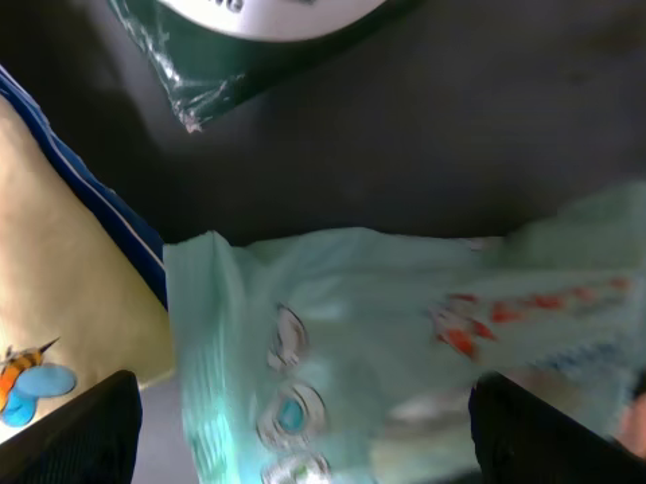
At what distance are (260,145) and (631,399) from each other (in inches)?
5.29

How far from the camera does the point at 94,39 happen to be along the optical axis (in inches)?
2.97

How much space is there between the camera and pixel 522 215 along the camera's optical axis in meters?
0.120

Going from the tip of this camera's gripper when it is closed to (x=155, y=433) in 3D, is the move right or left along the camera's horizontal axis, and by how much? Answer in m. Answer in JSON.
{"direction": "left", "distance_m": 0.039}

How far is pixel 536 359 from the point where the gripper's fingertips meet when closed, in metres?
0.052

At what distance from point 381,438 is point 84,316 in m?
0.064

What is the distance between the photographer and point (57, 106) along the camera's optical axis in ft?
0.256

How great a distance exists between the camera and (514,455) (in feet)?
0.241

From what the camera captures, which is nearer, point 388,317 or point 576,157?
point 388,317

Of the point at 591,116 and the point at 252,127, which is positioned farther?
the point at 591,116

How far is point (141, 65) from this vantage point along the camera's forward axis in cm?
7.9

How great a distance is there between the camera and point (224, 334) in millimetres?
83

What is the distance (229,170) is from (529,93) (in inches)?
2.95

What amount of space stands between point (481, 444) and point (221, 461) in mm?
52

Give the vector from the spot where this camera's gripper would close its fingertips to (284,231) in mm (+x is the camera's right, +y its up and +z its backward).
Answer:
(-4, 36, -6)

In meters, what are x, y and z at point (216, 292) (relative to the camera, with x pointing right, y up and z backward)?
(-0.021, -0.010, -0.083)

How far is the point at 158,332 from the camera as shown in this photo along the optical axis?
0.304 ft

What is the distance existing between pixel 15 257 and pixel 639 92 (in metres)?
0.147

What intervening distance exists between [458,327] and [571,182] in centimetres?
5.8

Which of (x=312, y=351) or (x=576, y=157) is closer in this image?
(x=312, y=351)

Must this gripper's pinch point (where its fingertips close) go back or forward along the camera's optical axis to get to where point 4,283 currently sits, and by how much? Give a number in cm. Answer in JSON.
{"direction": "back", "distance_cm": 2.7}

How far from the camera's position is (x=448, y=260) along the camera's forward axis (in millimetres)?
105

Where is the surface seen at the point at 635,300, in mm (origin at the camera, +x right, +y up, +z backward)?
(68, -13, -98)

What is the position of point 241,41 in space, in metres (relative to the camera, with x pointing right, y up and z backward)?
(-0.012, 0.031, -0.066)

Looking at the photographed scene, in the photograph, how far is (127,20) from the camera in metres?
0.064
